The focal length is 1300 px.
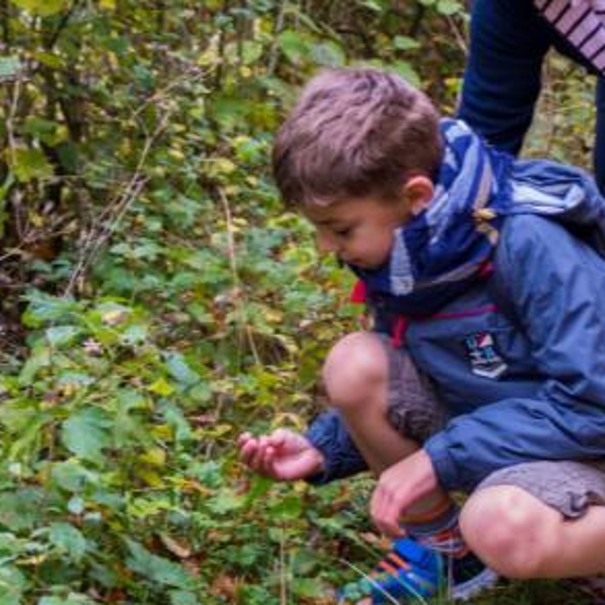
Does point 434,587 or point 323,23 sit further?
point 323,23

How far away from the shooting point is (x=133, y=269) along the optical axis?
10.6 ft

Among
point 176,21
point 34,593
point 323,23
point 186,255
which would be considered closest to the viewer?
point 34,593

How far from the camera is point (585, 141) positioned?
16.0 ft

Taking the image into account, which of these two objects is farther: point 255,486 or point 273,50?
point 273,50

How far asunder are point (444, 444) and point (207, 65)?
1.69 meters

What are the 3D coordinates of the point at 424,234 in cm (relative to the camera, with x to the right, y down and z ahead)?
(20, -11, 218)

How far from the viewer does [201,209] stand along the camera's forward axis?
132 inches

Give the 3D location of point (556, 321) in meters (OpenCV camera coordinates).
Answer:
(0.42, 0.03, 2.14)

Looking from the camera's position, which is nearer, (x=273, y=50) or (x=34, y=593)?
(x=34, y=593)

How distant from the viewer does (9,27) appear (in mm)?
3136

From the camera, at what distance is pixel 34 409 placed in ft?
7.73

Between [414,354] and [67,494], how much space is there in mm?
663

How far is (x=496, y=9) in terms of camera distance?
281 centimetres

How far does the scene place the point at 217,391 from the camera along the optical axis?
9.47 feet

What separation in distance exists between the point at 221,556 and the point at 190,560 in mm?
76

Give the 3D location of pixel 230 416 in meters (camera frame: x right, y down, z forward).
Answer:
(-0.16, 0.25, 2.96)

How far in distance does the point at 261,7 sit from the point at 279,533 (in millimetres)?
1627

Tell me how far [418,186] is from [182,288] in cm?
99

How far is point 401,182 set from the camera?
2.20m

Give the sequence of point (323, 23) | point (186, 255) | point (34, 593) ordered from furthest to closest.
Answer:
point (323, 23) → point (186, 255) → point (34, 593)

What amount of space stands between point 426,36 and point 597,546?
319 cm

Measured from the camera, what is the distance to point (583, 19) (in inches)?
105
